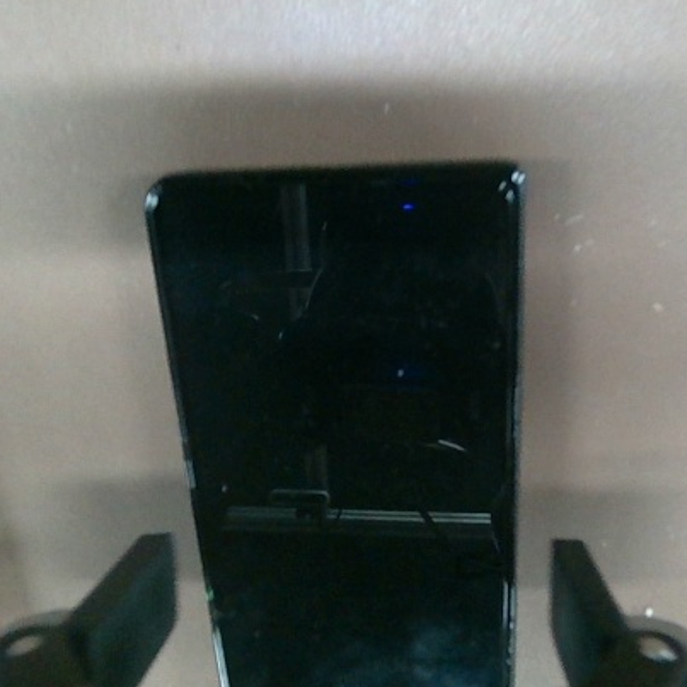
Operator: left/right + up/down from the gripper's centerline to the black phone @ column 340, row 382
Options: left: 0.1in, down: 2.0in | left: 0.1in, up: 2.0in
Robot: left: 0.1in, up: 2.0in
